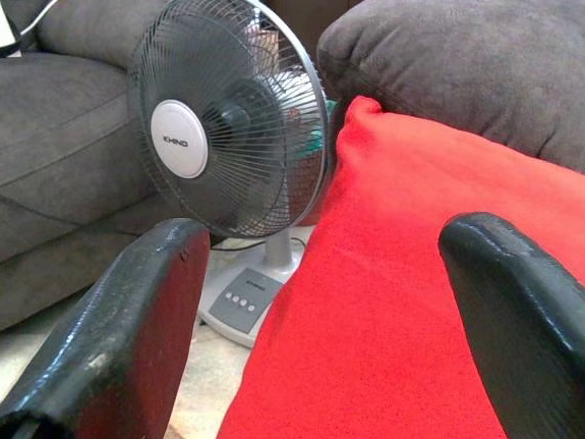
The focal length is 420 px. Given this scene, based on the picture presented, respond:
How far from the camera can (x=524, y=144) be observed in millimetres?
298

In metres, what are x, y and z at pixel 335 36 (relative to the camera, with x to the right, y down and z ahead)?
(0.040, -0.169, 0.376)

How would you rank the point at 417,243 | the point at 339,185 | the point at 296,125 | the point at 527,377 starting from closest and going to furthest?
the point at 527,377 → the point at 417,243 → the point at 339,185 → the point at 296,125

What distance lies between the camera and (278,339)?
1.020ft

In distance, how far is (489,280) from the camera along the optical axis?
80 mm

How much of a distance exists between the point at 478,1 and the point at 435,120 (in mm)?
112

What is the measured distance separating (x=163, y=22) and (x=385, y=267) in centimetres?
43.7

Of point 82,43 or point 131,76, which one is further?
point 82,43

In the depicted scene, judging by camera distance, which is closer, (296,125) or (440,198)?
(440,198)

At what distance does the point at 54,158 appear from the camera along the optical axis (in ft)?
1.974

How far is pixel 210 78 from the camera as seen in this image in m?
0.496

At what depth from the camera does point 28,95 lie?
61.6cm

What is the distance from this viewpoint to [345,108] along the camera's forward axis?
405 mm

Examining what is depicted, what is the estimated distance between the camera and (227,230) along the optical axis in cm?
58.2

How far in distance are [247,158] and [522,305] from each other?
0.457 meters

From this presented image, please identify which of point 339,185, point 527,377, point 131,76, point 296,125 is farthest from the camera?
point 131,76

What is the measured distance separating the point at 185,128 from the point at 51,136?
0.240 meters

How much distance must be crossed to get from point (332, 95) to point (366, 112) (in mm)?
76

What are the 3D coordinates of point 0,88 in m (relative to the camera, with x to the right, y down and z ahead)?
(-0.433, -0.195, 0.613)

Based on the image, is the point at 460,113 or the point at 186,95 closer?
the point at 460,113

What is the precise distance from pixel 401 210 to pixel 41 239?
1.876ft

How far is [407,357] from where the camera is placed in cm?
25.3

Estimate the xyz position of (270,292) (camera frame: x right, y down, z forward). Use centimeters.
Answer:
(-4.0, 13.3, 75.5)
